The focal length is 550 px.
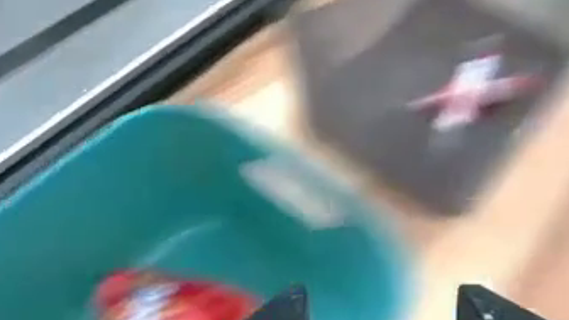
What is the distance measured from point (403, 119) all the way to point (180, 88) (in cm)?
14.2

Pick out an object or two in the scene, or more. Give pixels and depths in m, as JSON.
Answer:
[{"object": "pinkish stick", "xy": [476, 80], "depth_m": 0.331}, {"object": "teal bin", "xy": [295, 224], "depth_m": 0.253}]

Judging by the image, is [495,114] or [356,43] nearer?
[495,114]

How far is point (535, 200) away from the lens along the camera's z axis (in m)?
0.305

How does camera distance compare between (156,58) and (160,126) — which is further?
(156,58)

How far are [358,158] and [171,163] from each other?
112mm

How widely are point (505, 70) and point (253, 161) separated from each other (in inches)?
8.20

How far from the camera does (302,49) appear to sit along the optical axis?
1.234ft

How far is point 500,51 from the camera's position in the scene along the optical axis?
37.3 cm

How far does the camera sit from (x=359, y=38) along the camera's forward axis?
38.2 cm

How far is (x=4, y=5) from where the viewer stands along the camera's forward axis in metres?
1.771

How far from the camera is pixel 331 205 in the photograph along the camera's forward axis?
0.741ft

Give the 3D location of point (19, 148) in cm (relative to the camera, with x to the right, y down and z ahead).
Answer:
(-15.6, -0.6, 34.1)

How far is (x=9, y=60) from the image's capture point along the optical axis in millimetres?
1639

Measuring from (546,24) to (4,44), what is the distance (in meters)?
1.634

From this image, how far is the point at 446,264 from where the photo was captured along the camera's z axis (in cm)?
28.3

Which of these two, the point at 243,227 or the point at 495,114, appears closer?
the point at 243,227

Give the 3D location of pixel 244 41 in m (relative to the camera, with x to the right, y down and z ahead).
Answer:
(-0.025, -0.079, 0.382)
